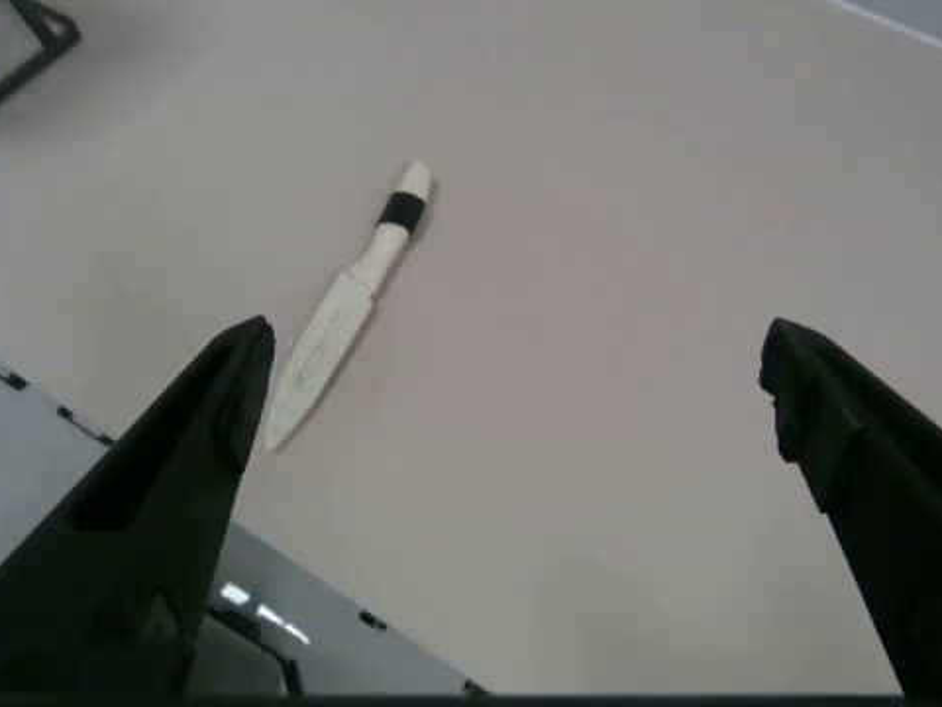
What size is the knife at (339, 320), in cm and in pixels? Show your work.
True size ≈ 19.0 cm
Endpoints: (263, 444), (430, 174)
Size in the image = √((430 - 263)² + (444 - 174)²) = 317 px
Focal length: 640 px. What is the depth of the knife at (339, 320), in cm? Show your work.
Depth = focal length × true size / size in the image = 640 × 19.0 / 317 = 38.4 cm
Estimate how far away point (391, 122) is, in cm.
42.5
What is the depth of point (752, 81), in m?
0.454
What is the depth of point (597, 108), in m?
0.438
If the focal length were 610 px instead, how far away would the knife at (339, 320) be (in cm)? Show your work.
Depth = focal length × true size / size in the image = 610 × 19.0 / 317 = 36.6 cm
